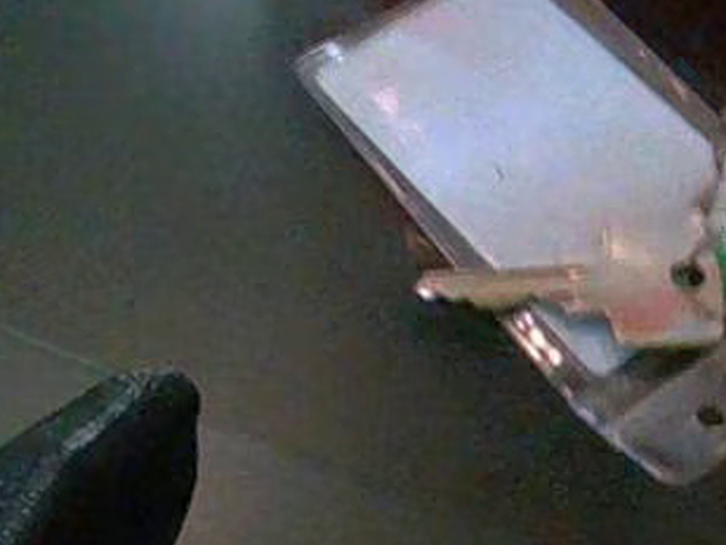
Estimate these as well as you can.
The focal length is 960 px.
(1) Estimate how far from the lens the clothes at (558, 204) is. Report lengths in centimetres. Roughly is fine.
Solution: I can't spot any clothes.
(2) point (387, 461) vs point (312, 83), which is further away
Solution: That would be point (312, 83).
